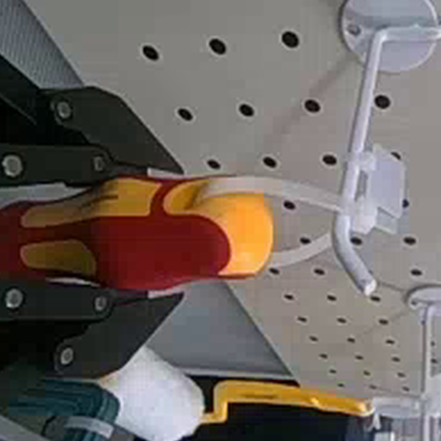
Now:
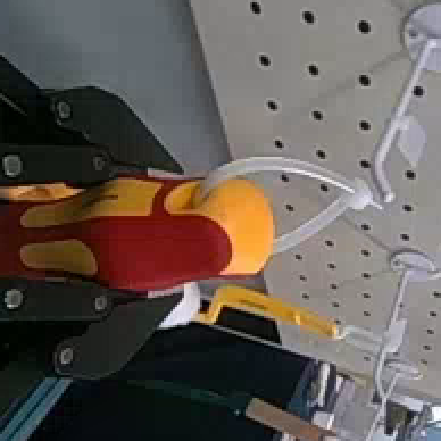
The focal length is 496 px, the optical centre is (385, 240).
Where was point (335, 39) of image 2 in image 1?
[259, 64]
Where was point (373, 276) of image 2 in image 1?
[392, 320]
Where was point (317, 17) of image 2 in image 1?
[227, 43]
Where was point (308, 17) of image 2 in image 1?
[216, 46]
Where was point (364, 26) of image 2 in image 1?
[290, 38]
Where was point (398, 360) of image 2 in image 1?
out of view
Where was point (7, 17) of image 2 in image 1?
out of view
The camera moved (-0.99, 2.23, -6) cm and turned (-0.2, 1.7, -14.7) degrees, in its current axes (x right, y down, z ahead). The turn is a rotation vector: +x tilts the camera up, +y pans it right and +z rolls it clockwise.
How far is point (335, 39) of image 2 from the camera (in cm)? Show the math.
Match in image 1: (259, 64)
Lens distortion: small
Corrected for the turn = (259, 64) rotated by (0.2, -1.7, 14.7) degrees = (293, 33)
Disparity in x = 293 - 335 = -42 px
Pixels from centre = 293 - 385 = -92 px
Depth = (focal length * move right - pixels from centre * move ahead) / disparity = (496 * (-0.99) - (-92) * (-6)) / (-42) = (-491.04 - 552) / (-42) = -1043.04 / (-42) = 24.8 cm
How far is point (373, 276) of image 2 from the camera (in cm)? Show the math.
Match in image 1: (392, 320)
Lens distortion: small
Corrected for the turn = (392, 320) rotated by (0.2, -1.7, 14.7) degrees = (357, 316)
Disparity in y = 316 - 276 = 40 px
Pixels from centre = 316 - 240 = 76 px
Depth = (focal length * move down - pixels from centre * move ahead) / disparity = (496 * 2.23 - 76 * (-6)) / 40 = (1106.08 - (-456)) / 40 = 1562.08 / 40 = 39.1 cm
